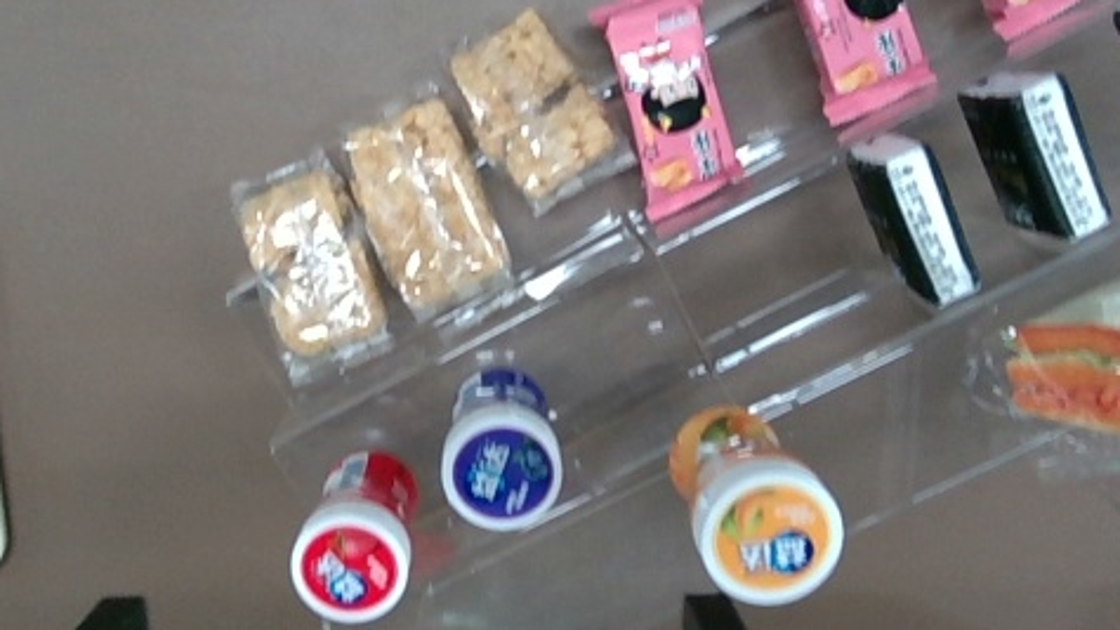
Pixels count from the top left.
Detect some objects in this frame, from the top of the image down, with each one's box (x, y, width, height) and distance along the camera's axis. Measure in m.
- orange and white bottle: [670, 406, 174, 200], 0.345 m
- red and white bottle: [290, 451, 130, 172], 0.419 m

